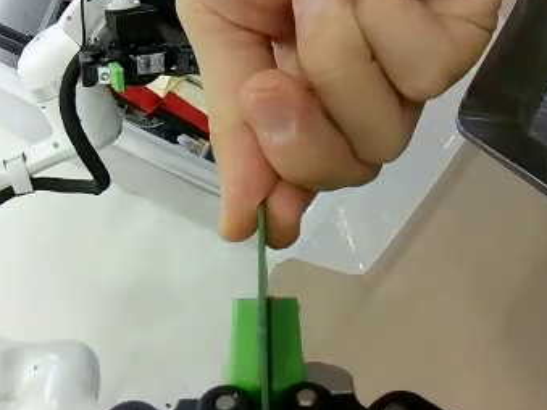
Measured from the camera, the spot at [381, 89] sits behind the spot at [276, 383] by 4 centimeters.
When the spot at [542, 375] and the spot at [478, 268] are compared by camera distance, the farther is the spot at [478, 268].
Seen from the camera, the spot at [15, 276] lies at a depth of 187 centimeters.
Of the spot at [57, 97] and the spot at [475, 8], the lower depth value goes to the spot at [475, 8].
